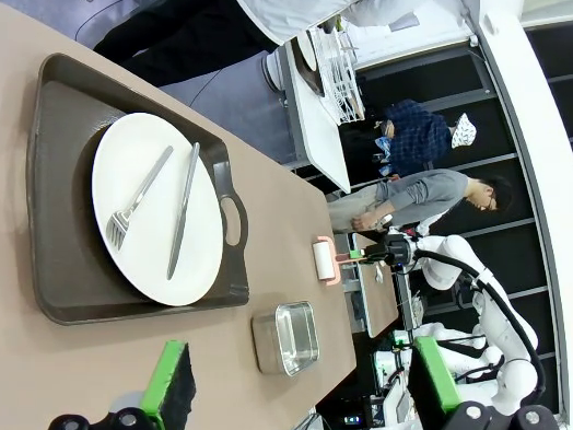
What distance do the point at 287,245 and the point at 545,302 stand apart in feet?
13.838

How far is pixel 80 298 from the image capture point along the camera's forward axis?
35.9 centimetres

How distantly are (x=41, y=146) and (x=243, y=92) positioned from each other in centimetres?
255.3

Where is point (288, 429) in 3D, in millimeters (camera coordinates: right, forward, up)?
(1, 684, -408)

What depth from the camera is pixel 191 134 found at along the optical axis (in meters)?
0.605

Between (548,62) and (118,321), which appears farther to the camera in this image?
(548,62)

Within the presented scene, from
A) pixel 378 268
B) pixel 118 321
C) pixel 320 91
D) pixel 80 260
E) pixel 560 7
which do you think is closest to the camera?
pixel 80 260

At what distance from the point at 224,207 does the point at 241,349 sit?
0.243 metres

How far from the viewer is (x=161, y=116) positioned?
1.762 ft

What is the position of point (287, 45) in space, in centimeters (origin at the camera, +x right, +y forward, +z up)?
(-0.1, 140.7, 63.8)

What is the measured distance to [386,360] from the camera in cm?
209.2

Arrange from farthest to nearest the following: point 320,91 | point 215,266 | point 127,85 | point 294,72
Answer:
point 320,91, point 294,72, point 215,266, point 127,85

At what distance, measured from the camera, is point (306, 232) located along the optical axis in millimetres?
1045

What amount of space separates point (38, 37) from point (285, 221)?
2.196 ft

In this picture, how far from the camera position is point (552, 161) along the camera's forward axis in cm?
377.0

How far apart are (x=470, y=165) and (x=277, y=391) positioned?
446.7 cm

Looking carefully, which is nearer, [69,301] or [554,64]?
[69,301]

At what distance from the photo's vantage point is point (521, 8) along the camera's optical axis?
3943 mm

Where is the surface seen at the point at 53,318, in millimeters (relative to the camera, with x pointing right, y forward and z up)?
(-208, 303, -89)

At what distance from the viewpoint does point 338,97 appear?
1.949 metres

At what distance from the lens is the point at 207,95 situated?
7.489ft

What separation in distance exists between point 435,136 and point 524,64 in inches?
100.94

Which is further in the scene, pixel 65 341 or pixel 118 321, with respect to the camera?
pixel 118 321
